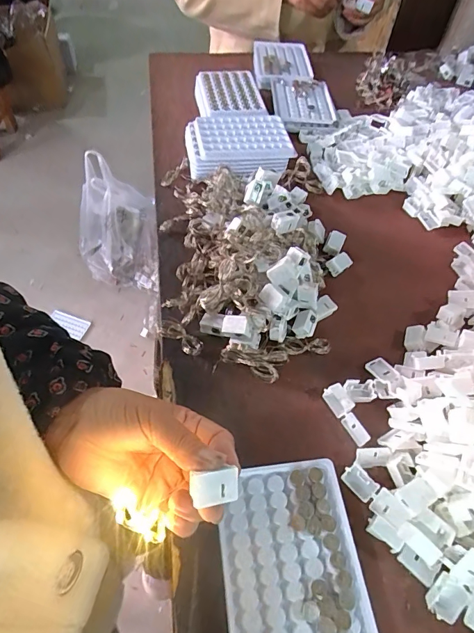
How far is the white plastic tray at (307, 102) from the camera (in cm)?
64.7
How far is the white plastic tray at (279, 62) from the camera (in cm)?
71.2
